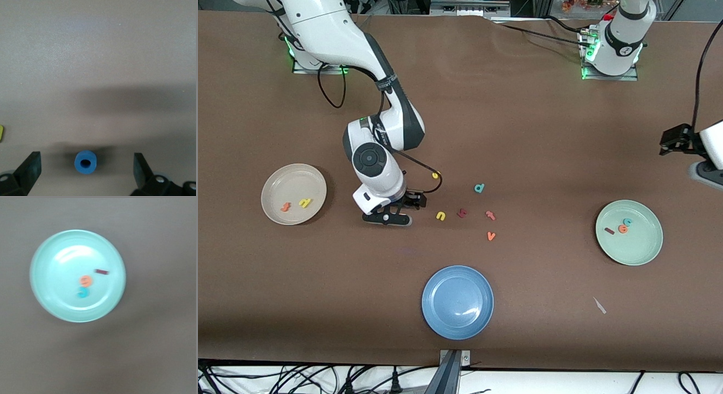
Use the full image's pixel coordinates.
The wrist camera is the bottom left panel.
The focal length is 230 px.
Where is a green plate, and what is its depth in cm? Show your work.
Position in the image: (57, 290)
Edge pixels: (29, 276), (125, 276)
Size in the image = 125 - 29 = 96 px
Actual size: about 20.3 cm
Depth = focal length * actual size / size in the image = 230 * 20.3 / 96 = 48.6 cm
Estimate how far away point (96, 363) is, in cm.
57.3
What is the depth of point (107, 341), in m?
0.560
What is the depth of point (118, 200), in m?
0.478
